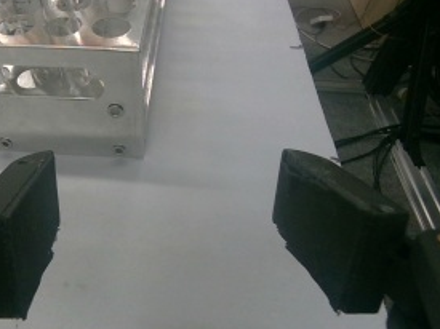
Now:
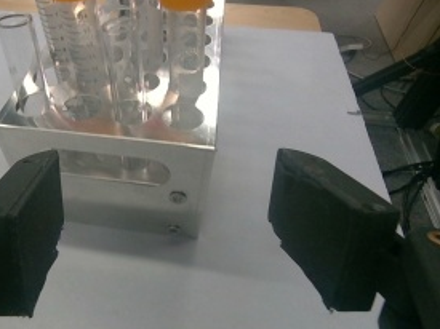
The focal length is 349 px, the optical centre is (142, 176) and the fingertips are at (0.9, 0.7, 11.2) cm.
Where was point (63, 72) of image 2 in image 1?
out of view
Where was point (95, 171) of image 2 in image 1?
[36, 91]
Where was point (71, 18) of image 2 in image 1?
out of view
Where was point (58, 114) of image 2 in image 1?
out of view
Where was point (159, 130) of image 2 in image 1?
[88, 38]
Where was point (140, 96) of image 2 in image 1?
[71, 12]
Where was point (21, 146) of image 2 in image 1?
out of view
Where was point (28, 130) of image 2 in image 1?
out of view
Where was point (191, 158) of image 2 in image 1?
[118, 63]
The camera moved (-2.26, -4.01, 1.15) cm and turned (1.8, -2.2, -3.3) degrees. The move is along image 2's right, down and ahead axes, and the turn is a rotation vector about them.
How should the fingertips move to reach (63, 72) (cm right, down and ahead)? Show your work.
In image 1: out of view, so can't triangulate
Estimated depth ≈ 17.8 cm
Right of the camera = (x − centre x) × depth ÷ focal length = (63 − 142) × 17.8 ÷ 349 = -4.0 cm
Down from the camera = (y − centre y) × depth ÷ focal length = (72 − 176) × 17.8 ÷ 349 = -5.3 cm
Offset = (right, down, depth) − fingertips = (-4.0, -5.3, 17.8) − (0.9, 0.7, 11.2) = (-4.9, -6.0, 6.6) cm
Would the fingertips close on that exact spot? no
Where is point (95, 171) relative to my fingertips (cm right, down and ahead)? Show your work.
In image 1: (36, 91)
Lens distortion: small
Corrected for the turn = (36, 91) rotated by (-1.8, 2.2, 3.3) degrees = (56, 98)
Disparity in y = 98 − 171 = -73 px
Pixels from centre = 98 − 176 = -78 px
Depth = (focal length × move down − pixels from centre × move ahead) ÷ disparity = (349 × (-4.01) − (-78) × 1.15) ÷ (-73) = (-1399.49 − (-89.7)) ÷ (-73) = -1309.79 ÷ (-73) = 17.9 cm
Right of the camera = (x − centre x) × depth ÷ focal length = (95 − 142) × 17.9 ÷ 349 = -2.4 cm
Down from the camera = (y − centre y) × depth ÷ focal length = (171 − 176) × 17.9 ÷ 349 = -0.3 cm
Offset = (right, down, depth) − fingertips = (-2.4, -0.3, 17.9) − (0.9, 0.7, 11.2) = (-3.3, -1.0, 6.7) cm
Would the fingertips close on that exact spot? no
